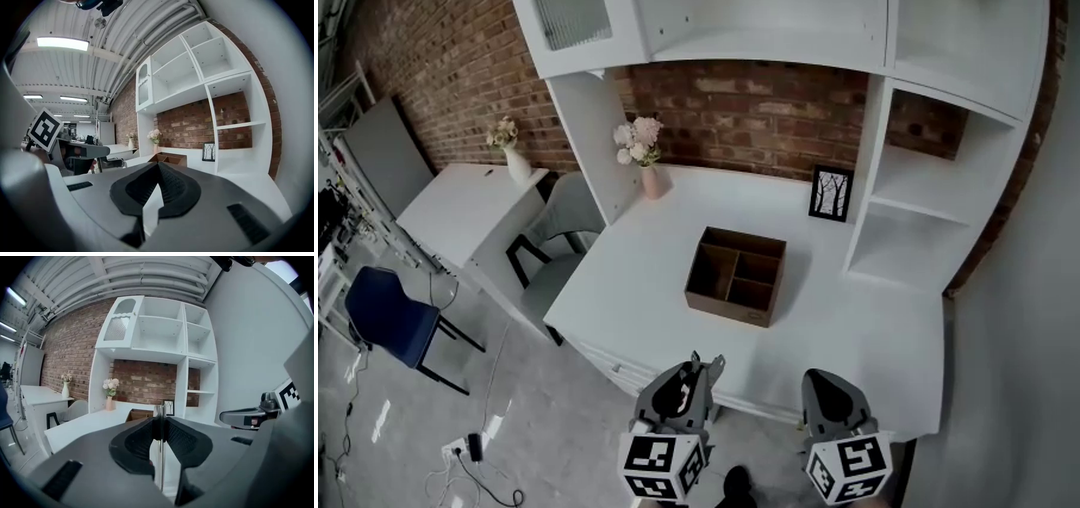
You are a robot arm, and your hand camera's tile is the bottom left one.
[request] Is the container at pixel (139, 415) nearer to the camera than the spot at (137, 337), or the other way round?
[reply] The container at pixel (139, 415) is closer.
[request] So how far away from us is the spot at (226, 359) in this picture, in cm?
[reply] Its depth is about 71.1 cm.
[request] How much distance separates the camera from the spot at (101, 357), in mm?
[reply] Its depth is about 553 mm.
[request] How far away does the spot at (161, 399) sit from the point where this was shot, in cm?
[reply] I'd say 80.1 cm.
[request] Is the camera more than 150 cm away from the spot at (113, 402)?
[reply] No
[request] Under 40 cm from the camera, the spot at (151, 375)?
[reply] No
